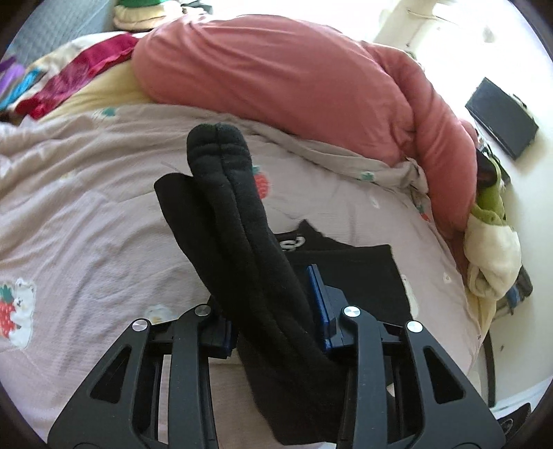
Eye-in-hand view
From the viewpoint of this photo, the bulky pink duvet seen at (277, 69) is 0.311 m away.
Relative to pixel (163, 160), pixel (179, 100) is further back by 0.067 m.
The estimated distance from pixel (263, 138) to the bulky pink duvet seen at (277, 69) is 0.143 m.
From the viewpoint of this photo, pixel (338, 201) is 0.384 m away.
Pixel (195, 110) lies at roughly 0.364 m from the camera.
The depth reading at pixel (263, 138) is 0.402 m.
